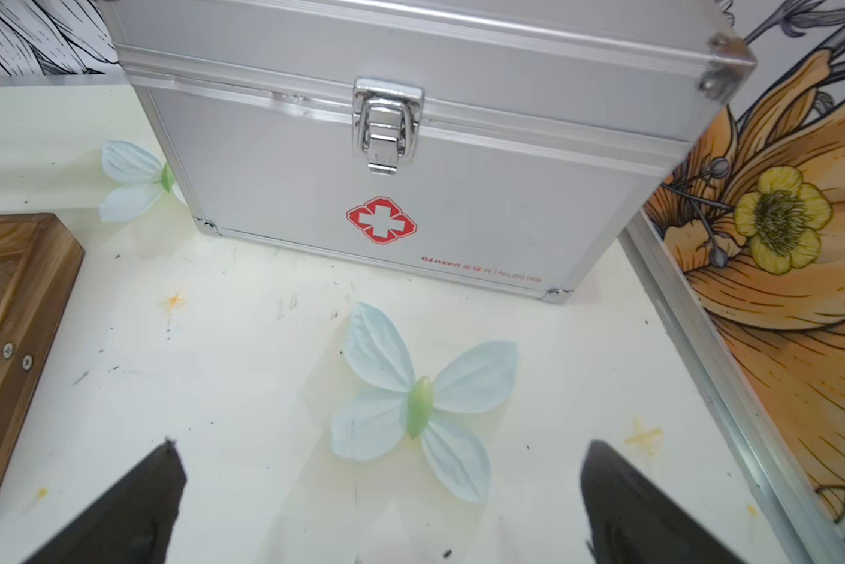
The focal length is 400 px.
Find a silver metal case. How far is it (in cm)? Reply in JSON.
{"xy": [407, 102], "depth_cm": 17.1}
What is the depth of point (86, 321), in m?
0.24
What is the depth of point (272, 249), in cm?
27.9
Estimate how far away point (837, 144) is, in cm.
23.5
